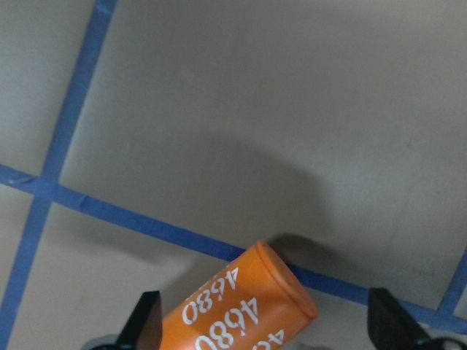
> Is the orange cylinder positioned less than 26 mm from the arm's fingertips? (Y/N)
Y
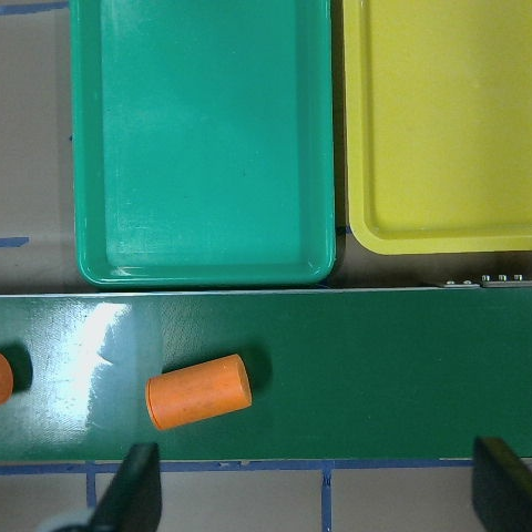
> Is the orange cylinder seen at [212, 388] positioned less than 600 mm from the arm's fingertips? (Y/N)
Y
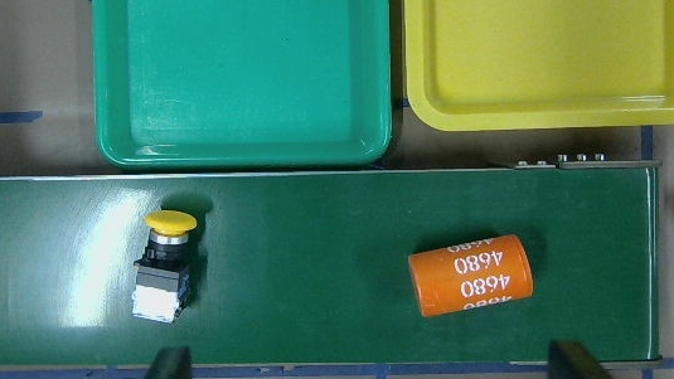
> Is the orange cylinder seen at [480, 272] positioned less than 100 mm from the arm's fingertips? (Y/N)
N
